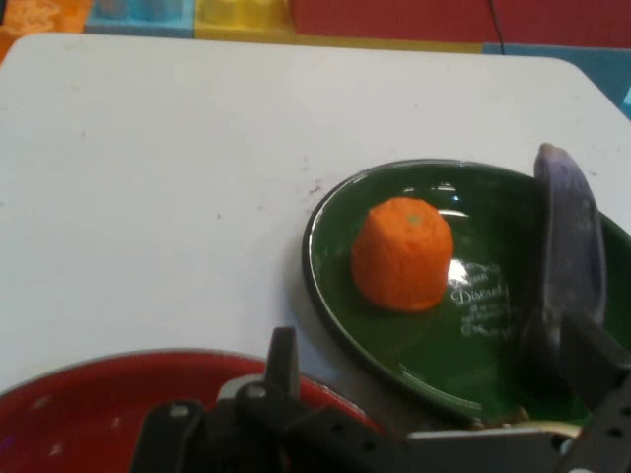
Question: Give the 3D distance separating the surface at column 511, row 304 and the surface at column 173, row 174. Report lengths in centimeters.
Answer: Just about 25.7 centimeters.

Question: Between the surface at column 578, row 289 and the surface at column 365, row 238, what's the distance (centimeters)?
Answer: My estimate is 12.4 centimeters.

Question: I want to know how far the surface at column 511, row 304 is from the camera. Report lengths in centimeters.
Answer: Depth: 38.3 centimeters.

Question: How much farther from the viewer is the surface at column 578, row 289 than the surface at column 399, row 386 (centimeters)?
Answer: Roughly 4.5 centimeters.

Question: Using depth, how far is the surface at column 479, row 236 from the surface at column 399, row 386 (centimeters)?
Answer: The distance is about 17.0 centimeters.

